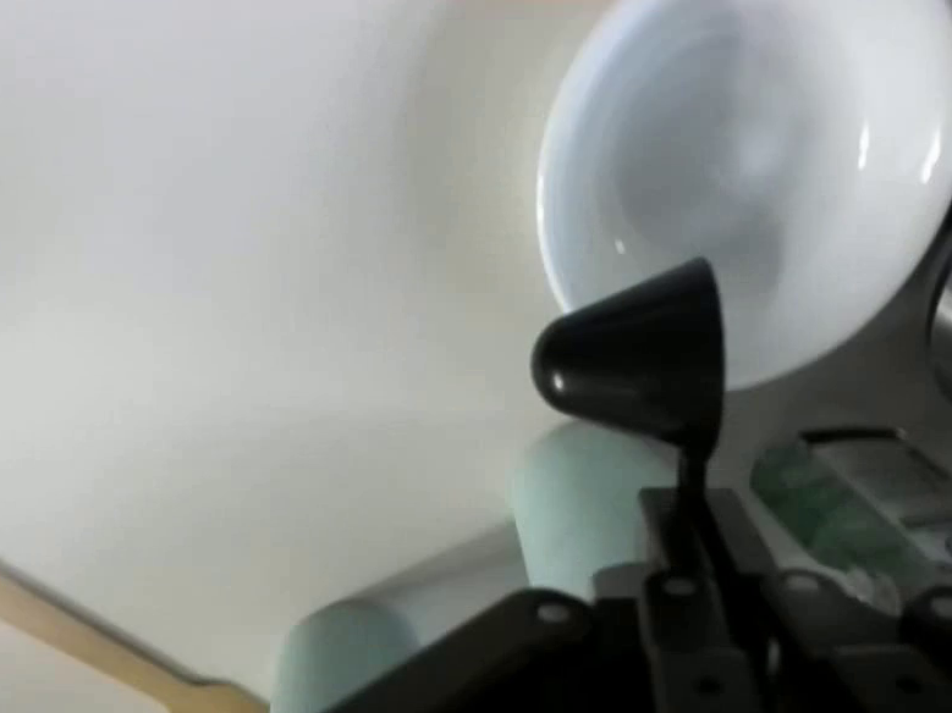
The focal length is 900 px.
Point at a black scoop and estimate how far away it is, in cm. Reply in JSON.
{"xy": [640, 355], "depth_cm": 15.4}
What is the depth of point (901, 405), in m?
0.379
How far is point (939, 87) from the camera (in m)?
0.270
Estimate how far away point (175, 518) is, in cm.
30.4
